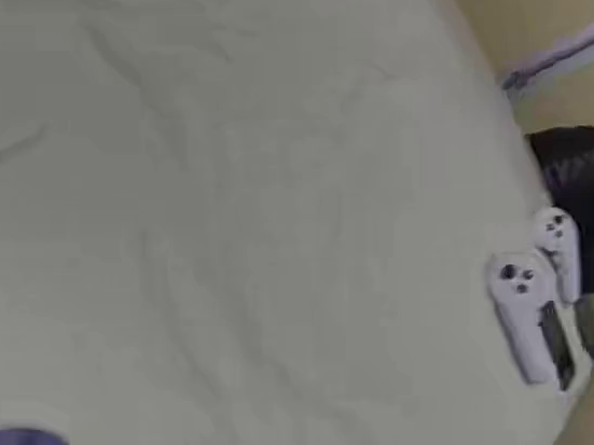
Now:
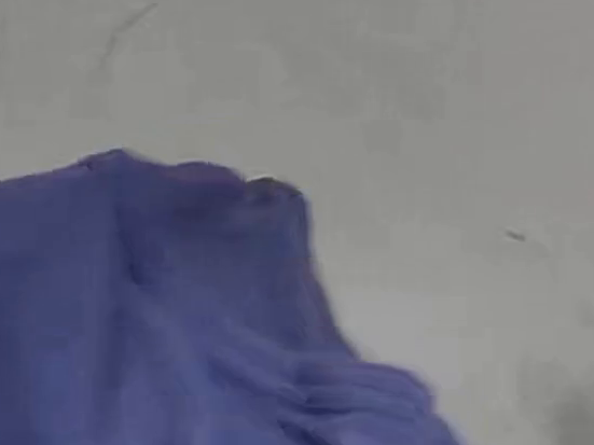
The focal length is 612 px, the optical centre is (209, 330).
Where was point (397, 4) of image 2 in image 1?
[285, 187]
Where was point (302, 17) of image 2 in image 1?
[176, 190]
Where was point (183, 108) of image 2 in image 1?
[3, 289]
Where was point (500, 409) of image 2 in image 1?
out of view
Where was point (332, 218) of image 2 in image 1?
out of view
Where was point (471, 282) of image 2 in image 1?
out of view
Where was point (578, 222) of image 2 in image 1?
out of view
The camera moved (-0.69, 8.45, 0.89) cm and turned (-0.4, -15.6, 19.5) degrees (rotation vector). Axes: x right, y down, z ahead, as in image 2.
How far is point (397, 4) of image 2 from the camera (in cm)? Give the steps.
Match in image 1: (285, 187)
Lens distortion: too large to triangulate
Estimated depth ≈ 33.1 cm
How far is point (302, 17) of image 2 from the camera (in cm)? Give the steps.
Match in image 1: (176, 190)
Lens distortion: too large to triangulate
Estimated depth ≈ 28.5 cm
